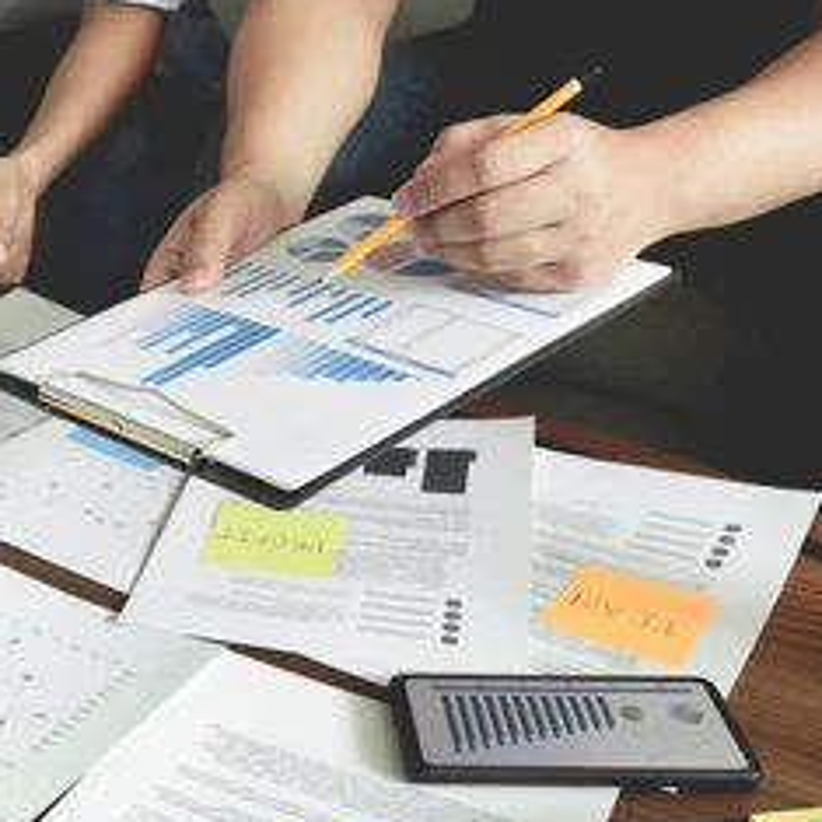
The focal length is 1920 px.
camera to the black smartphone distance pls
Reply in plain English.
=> The camera is 31.1 in from the black smartphone.
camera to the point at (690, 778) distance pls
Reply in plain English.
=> The camera is 30.4 in from the point at (690, 778).
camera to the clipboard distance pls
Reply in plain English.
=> The camera is 34.4 in from the clipboard.
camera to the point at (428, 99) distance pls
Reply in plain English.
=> The camera is 54.8 in from the point at (428, 99).
